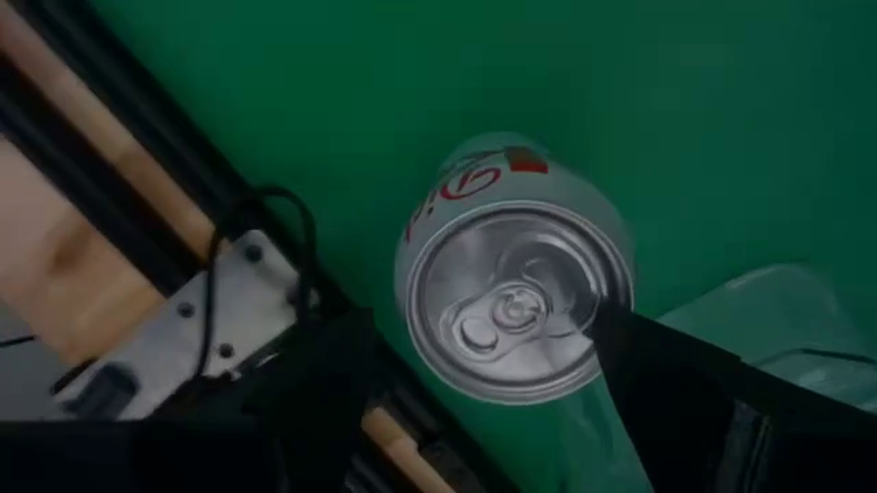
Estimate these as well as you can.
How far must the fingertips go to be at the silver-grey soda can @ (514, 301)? approx. 1.0 centimeters
